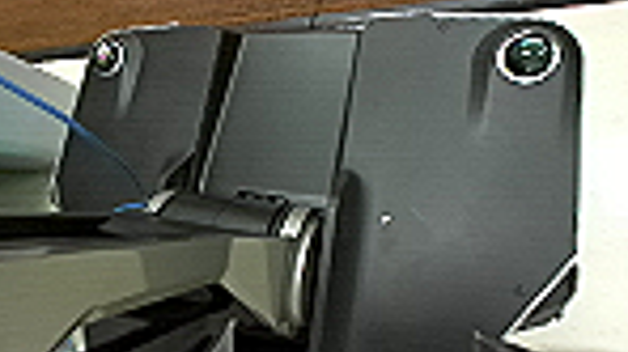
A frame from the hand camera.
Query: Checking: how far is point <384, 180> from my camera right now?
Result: 41.5 cm, roughly.
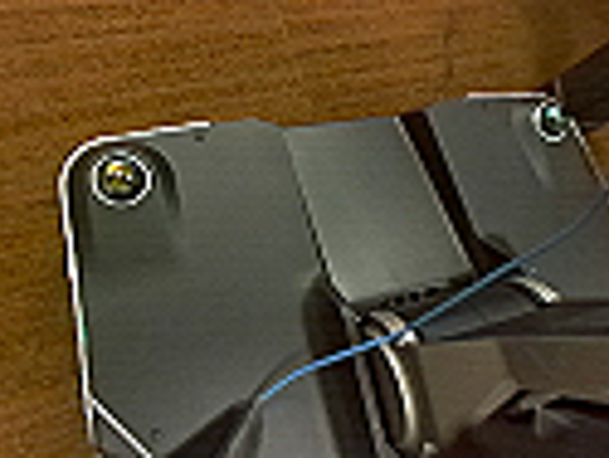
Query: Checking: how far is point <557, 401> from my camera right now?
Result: 28.9 cm, roughly.
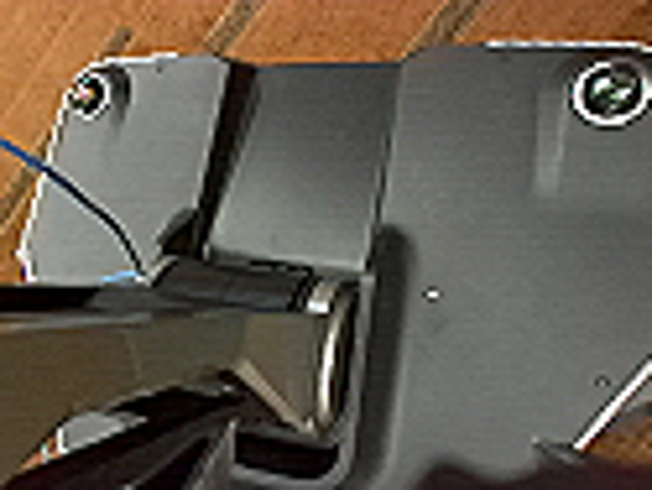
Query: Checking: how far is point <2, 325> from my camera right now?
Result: 13.4 cm, roughly.
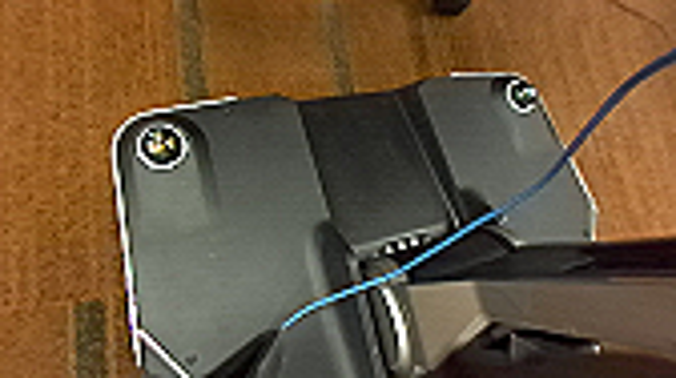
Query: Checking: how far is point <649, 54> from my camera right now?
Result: 116.1 cm, roughly.
